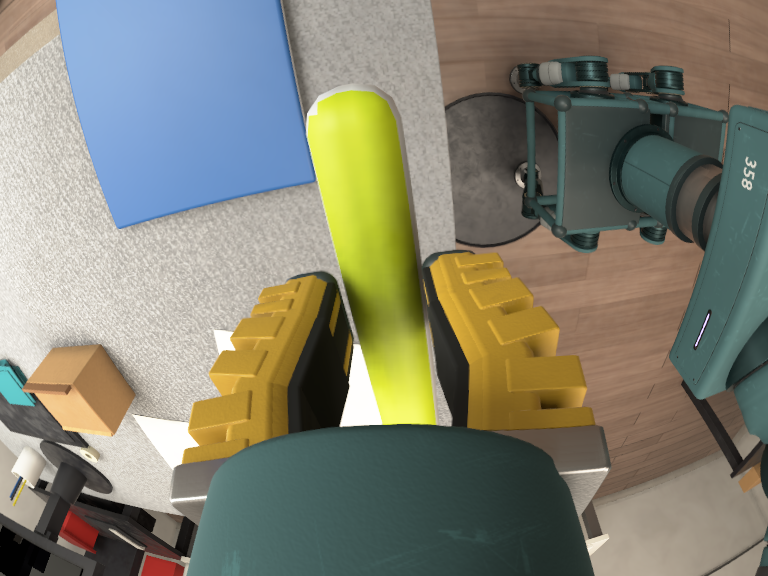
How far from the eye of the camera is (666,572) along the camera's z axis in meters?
1.835

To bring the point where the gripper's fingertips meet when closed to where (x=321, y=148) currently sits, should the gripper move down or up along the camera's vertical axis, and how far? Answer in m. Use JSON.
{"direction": "up", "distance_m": 0.048}

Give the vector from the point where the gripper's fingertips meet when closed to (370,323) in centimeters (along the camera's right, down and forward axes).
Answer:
(-0.5, 0.1, 0.7)

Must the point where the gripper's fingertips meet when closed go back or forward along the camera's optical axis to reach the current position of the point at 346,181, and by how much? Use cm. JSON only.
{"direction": "back", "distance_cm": 2.0}

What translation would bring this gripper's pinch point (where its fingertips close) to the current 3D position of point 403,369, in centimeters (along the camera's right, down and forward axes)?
(0.7, 2.0, 1.8)

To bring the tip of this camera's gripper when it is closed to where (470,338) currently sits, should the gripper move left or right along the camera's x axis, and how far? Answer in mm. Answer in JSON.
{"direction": "right", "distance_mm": 19}

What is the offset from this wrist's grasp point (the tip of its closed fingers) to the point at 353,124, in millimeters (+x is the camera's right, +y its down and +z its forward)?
(-8, -53, -29)

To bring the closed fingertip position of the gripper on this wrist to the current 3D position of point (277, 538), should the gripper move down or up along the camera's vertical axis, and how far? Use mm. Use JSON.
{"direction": "down", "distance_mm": 17}

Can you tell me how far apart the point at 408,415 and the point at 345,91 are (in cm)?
12.5

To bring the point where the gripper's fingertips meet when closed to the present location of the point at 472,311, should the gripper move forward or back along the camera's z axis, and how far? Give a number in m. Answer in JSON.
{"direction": "back", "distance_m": 0.030}

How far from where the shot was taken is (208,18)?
0.942ft

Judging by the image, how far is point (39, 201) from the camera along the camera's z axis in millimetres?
395

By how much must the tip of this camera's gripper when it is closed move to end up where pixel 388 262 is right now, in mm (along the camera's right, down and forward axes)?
(1, -18, -6)

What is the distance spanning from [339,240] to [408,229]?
0.069 feet

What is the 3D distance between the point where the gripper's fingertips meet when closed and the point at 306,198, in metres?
0.337

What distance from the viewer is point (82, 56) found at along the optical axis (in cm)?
28.4

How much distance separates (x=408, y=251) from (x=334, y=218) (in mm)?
25

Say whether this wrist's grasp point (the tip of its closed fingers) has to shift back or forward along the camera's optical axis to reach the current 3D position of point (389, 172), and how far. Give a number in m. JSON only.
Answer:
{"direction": "back", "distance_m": 0.020}

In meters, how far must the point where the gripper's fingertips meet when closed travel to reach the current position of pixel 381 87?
0.323

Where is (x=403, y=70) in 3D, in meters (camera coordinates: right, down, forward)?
(0.020, -0.227, 0.343)
